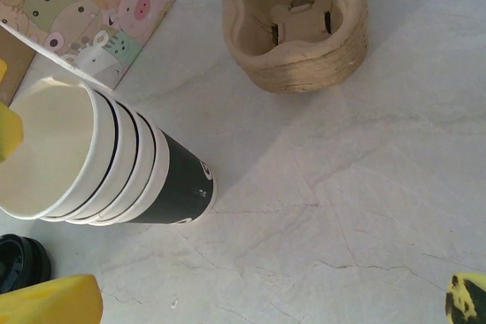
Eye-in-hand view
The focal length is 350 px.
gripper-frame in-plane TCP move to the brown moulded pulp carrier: 22 mm right / 51 mm up
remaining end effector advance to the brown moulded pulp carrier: 255 mm
